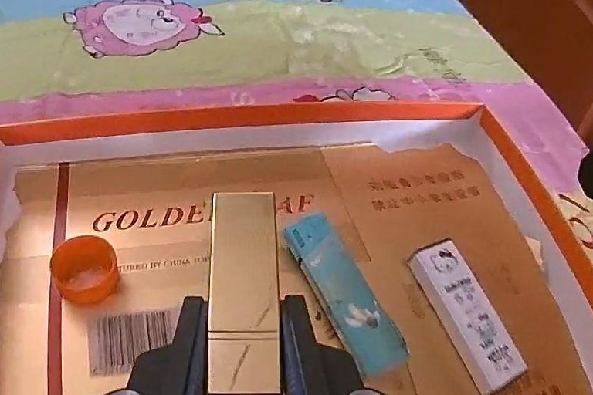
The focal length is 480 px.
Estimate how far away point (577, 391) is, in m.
0.182
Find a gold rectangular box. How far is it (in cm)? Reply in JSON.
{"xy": [242, 289], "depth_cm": 11.6}
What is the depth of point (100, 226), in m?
0.227
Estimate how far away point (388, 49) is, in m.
0.383
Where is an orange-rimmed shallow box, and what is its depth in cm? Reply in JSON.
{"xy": [219, 116], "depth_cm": 25.0}
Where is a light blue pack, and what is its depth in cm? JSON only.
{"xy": [344, 305], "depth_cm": 19.4}
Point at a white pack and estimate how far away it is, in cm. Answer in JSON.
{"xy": [468, 316], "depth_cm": 19.4}
